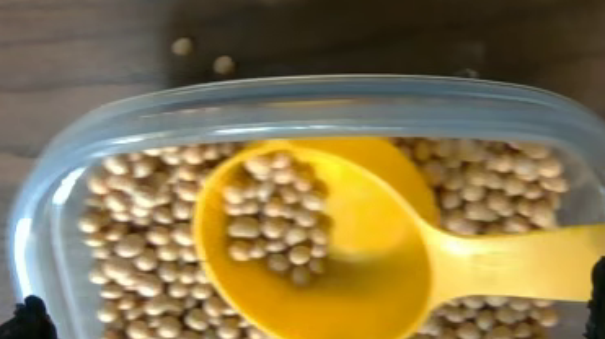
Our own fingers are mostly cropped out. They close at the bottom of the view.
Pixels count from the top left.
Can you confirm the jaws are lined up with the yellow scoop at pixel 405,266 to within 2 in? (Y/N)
Y
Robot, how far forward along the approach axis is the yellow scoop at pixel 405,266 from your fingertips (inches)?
about 1.8 in
